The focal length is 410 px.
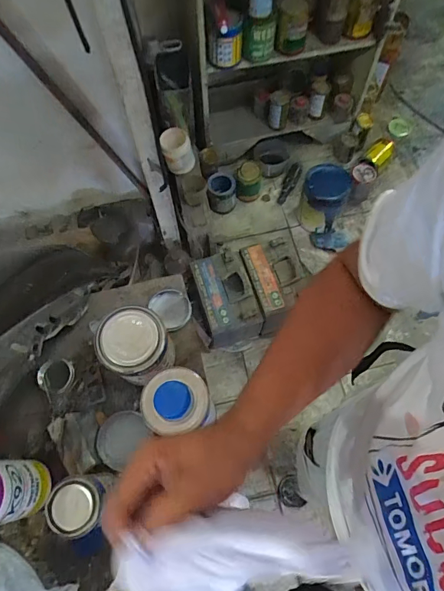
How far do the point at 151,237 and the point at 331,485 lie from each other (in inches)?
44.11

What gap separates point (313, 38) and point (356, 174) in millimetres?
526

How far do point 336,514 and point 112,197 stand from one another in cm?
125.2

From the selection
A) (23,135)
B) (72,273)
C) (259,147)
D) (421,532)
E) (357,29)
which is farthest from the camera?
(259,147)

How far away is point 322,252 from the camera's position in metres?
1.664

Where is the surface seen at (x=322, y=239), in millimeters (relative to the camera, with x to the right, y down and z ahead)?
(409, -229, 1669)

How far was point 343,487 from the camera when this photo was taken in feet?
1.585

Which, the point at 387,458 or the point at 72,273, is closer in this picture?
the point at 387,458

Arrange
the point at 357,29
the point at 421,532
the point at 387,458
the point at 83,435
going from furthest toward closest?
the point at 357,29, the point at 83,435, the point at 387,458, the point at 421,532

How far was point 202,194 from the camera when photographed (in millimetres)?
1475

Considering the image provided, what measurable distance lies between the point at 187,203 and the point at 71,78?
0.527m

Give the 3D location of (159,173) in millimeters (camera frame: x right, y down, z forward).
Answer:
(-159, -309, 1041)

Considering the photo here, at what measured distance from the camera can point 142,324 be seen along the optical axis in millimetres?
619

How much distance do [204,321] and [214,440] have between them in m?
1.137

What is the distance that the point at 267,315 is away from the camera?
1307mm

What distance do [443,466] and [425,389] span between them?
7.4cm

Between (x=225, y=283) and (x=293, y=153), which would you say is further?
(x=293, y=153)

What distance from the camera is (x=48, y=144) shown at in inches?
46.46

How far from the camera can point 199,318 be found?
144.5 cm

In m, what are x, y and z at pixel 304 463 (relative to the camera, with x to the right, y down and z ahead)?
(0.127, 0.260, 0.634)

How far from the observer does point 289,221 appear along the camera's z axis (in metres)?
1.709

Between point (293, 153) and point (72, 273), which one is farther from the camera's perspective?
point (293, 153)

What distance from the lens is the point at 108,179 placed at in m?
1.370
